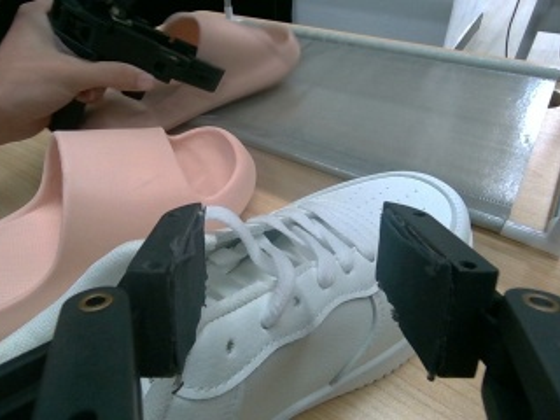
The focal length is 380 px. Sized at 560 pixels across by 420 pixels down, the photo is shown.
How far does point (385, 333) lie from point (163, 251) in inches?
4.86

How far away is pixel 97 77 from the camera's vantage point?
0.863 feet

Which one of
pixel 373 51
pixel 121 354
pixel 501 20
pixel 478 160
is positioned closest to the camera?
pixel 121 354

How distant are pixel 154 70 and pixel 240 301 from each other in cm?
23.0

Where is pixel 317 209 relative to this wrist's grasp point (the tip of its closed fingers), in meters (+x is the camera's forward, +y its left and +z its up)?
(0.073, -0.015, 0.007)

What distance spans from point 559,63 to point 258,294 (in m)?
2.08

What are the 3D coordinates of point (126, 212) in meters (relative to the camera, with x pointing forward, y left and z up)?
(0.219, 0.090, -0.002)

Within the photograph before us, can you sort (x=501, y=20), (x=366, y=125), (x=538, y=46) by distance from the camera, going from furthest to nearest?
(x=501, y=20) → (x=538, y=46) → (x=366, y=125)

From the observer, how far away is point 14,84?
0.824 feet

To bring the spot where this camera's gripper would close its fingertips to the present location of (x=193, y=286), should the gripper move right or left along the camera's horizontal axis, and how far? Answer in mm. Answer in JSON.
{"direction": "left", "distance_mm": 22}

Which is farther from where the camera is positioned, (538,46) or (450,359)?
(538,46)

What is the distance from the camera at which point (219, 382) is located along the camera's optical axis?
106mm

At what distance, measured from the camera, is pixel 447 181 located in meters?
0.30

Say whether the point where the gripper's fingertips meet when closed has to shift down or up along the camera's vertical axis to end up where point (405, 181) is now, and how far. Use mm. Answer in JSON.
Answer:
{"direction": "up", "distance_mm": 23}

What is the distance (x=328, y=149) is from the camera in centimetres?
33.7

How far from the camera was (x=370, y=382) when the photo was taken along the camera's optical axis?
0.19 metres

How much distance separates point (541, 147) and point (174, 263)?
14.03 inches

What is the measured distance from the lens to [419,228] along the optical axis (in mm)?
89

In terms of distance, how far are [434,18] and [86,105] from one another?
5.266 feet

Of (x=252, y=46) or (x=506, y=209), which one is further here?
(x=252, y=46)

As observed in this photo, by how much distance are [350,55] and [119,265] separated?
0.44 m

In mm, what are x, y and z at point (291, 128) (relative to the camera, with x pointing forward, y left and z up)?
(365, -10, 78)

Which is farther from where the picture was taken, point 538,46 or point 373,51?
point 538,46

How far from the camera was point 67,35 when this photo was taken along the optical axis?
0.827 ft

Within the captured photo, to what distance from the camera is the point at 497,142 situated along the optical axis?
33.3 cm

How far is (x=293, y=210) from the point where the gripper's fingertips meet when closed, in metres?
0.07

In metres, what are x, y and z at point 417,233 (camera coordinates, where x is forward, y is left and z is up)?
(0.087, -0.031, -0.005)
